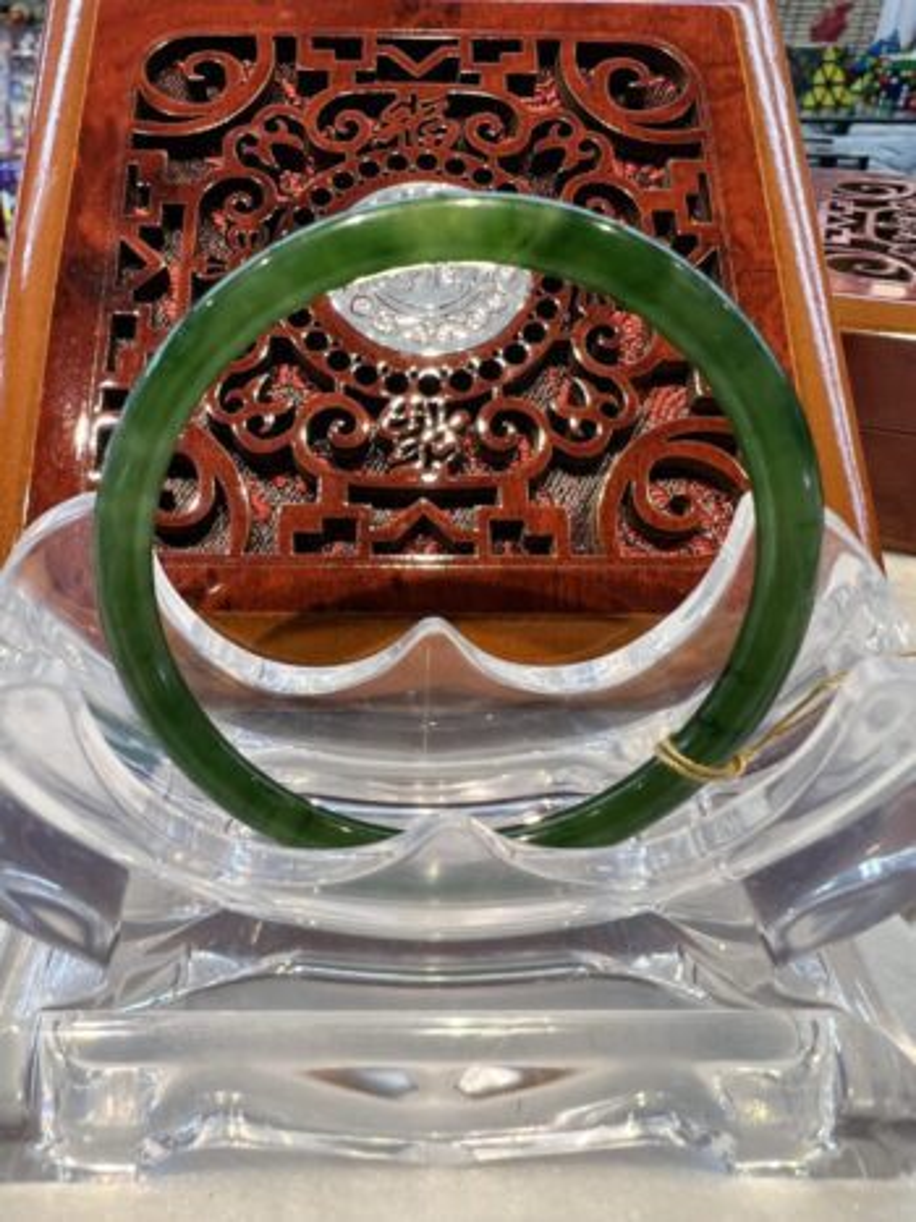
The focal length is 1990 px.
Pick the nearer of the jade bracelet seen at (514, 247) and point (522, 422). The jade bracelet seen at (514, 247).
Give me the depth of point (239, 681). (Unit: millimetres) Roughly 247 millimetres.
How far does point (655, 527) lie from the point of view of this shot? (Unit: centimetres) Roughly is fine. Roughly 28 centimetres.
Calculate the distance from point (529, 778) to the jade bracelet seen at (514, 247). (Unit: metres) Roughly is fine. Roughly 0.07 metres.
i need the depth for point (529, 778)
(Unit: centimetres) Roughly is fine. Roughly 24 centimetres.
